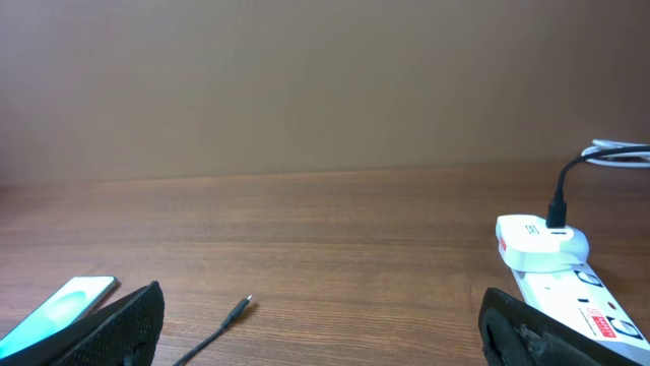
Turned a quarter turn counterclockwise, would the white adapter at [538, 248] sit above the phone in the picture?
yes

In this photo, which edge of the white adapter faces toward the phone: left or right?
left

